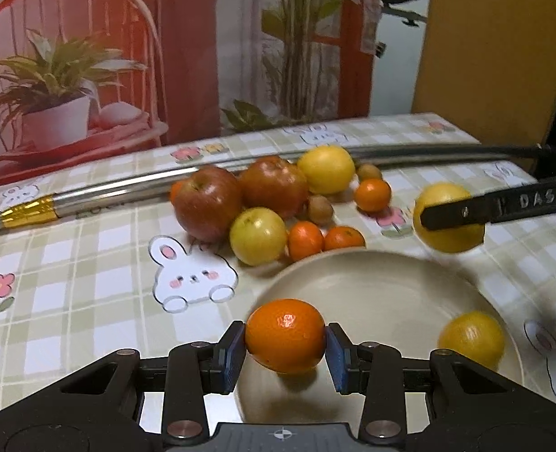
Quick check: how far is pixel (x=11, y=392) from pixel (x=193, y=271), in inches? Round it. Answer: Roughly 7 in.
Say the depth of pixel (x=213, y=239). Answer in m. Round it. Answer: It's 0.29 m away.
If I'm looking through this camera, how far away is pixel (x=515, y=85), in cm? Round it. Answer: Pixel (x=515, y=85) sits about 51 cm away.
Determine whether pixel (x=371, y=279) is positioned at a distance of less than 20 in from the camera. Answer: yep
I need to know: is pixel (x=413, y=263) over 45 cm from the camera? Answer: nope
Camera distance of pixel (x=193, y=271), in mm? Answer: About 276 mm from the camera.
